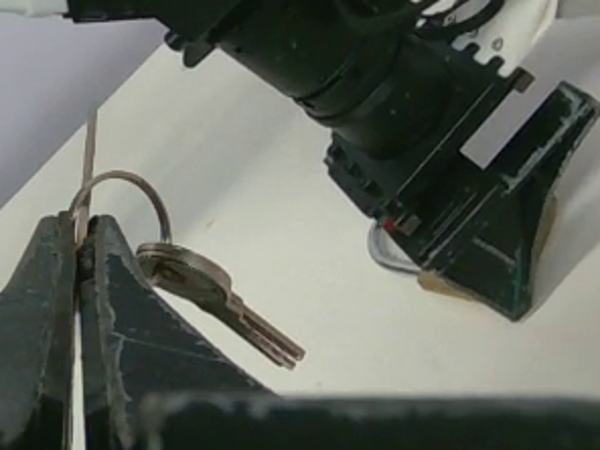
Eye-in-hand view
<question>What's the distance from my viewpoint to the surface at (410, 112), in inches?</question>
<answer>15.7 in</answer>
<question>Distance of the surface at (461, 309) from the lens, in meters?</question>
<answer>0.498 m</answer>
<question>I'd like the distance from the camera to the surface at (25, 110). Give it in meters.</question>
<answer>0.874 m</answer>
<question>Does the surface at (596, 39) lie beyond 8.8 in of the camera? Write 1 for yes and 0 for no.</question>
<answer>1</answer>
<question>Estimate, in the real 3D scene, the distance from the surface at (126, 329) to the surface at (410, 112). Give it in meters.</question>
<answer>0.319 m</answer>
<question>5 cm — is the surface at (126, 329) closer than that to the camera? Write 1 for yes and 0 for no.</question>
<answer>0</answer>
